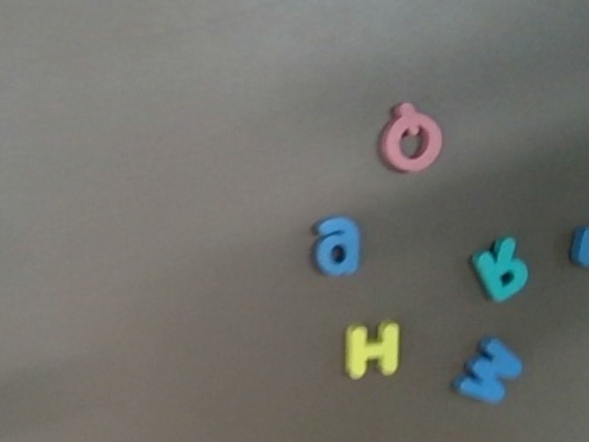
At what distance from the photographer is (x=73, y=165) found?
1.120 feet

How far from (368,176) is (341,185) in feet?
0.054

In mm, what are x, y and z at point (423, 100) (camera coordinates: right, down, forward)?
(71, -67, 389)

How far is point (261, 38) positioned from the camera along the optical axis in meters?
0.358

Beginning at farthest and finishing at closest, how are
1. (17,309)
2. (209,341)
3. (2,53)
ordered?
(209,341) → (17,309) → (2,53)

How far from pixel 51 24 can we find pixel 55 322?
159mm

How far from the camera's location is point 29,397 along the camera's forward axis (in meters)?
0.355

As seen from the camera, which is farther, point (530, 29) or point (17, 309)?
point (530, 29)

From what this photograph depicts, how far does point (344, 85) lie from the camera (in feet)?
1.231

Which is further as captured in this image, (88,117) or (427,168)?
(427,168)

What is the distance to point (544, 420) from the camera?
0.452 m

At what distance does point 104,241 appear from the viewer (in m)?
0.352

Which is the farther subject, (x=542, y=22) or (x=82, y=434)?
(x=542, y=22)

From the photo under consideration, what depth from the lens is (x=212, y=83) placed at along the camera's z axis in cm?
35.5

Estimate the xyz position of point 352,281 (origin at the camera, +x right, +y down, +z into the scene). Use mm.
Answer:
(34, 37, 397)

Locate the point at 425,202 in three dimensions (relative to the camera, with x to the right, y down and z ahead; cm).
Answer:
(7.6, -1.0, 40.1)

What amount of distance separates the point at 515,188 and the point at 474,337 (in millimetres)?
95

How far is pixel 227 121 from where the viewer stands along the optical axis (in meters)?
0.360

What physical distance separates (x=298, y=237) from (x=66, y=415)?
171mm

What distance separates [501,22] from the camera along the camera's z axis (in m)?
0.394

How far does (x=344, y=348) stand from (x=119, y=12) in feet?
0.755

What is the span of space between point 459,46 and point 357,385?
20.6 cm

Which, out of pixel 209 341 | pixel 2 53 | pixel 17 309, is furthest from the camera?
pixel 209 341
